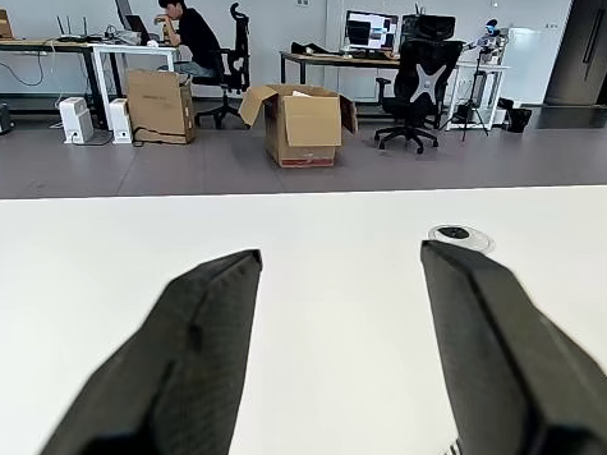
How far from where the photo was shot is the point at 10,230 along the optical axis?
1.323ft

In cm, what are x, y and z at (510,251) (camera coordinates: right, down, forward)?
(22.1, 2.6, 41.1)

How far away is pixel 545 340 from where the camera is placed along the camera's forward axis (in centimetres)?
5.9

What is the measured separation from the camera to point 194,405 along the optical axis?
0.203 ft

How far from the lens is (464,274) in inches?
2.83

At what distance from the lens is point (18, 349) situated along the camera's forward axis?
26.3 cm

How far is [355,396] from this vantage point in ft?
0.77

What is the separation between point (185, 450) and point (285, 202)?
45.0 cm

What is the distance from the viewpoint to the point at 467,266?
73 millimetres

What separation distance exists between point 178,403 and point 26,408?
23.1cm

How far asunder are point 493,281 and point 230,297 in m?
0.05

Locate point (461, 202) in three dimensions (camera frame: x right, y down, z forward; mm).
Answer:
(222, -34, 541)

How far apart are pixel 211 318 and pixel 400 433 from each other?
18.9 cm

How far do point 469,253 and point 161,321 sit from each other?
6.1cm

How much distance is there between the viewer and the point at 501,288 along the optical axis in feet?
0.22

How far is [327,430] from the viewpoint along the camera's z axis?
0.21m

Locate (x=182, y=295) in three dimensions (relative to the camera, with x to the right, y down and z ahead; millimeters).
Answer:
(-22, 12, 70)
